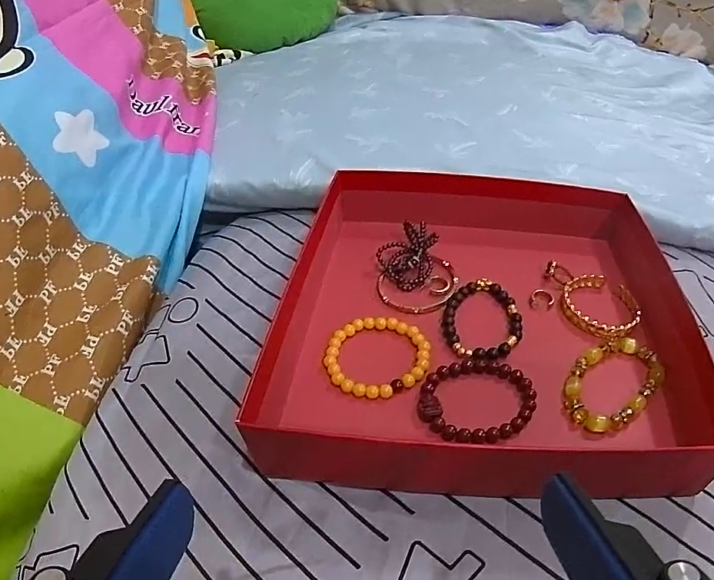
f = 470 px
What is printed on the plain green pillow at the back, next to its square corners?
The green pillow looks rounded, with no square corners or print visible.
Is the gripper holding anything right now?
No, its two jaws are open and there is nothing between them.
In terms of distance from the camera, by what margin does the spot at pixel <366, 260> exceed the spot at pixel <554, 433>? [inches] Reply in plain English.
The spot at pixel <366, 260> sits deeper in the scene than the spot at pixel <554, 433>, by 4.9 in.
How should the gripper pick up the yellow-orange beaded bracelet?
Pinch a few beads on one side gently and lift it slowly straight up, so it doesn't catch on its neighbours.
